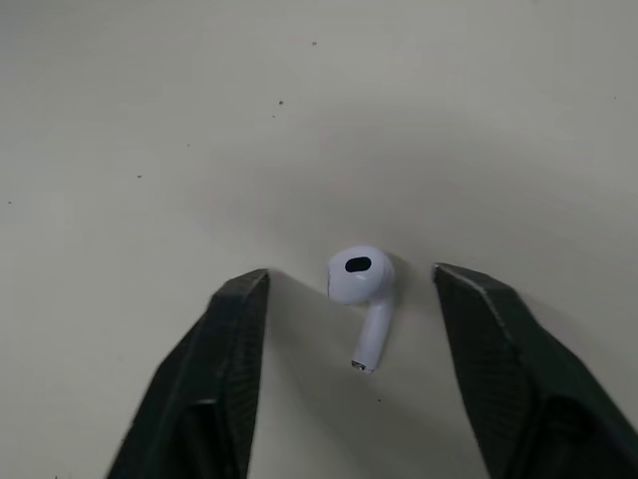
Input: Can you see whether the spot at pixel (244, 251) or the spot at pixel (463, 275) is farther from the camera?
A. the spot at pixel (463, 275)
B. the spot at pixel (244, 251)
Output: B.
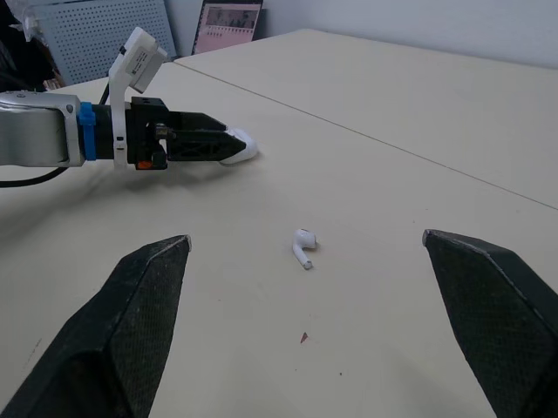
Input: Can you see whether the spot at pixel (445, 263) or the spot at pixel (218, 158) is farther from the camera?
A. the spot at pixel (445, 263)
B. the spot at pixel (218, 158)
Output: B.
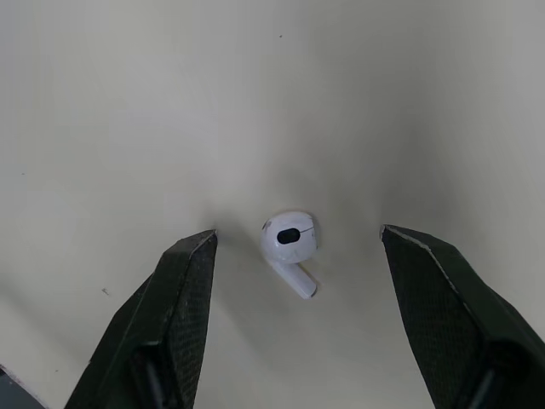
Input: Can you see whether the spot at pixel (247, 336) or the spot at pixel (281, 66) is farther from the camera?
A. the spot at pixel (281, 66)
B. the spot at pixel (247, 336)
Output: B.
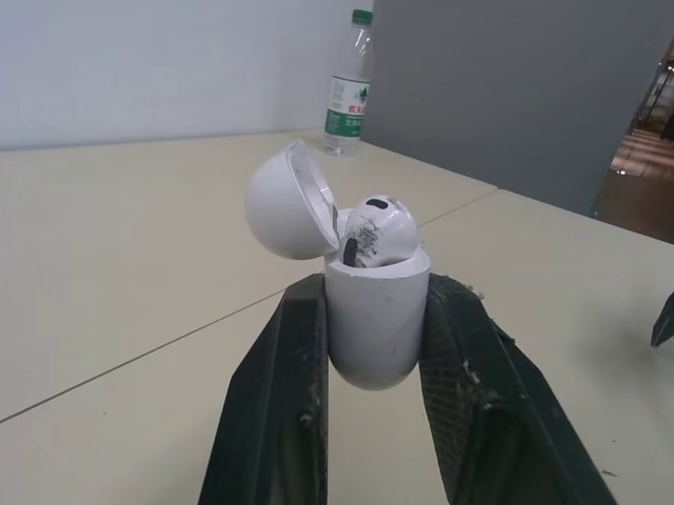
Input: Can you see whether the spot at pixel (156, 100) or the spot at pixel (496, 350) is farther from the camera?
A. the spot at pixel (496, 350)
B. the spot at pixel (156, 100)
Output: B.
